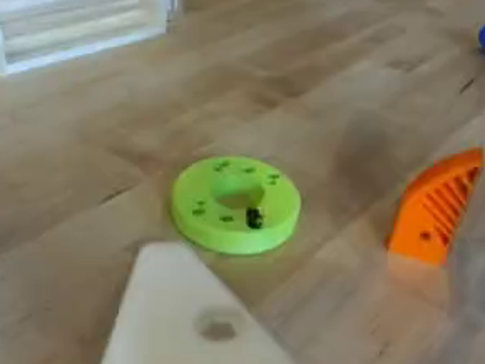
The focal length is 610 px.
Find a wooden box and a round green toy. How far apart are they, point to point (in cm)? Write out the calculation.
Wooden box: pixel (34, 14), depth: about 53.7 cm
Round green toy: pixel (238, 201), depth: about 43.3 cm
Difference across the image: about 24.9 cm
Depth difference = 53.7 - 43.3 = 10.4 cm
Straight-line distance = sqrt(difference across the image^2 + depth difference^2) = sqrt(24.9^2 + 10.4^2) = 27.0 cm
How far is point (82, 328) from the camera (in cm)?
33.4
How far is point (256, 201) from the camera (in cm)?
43.3
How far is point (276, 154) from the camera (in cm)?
49.8
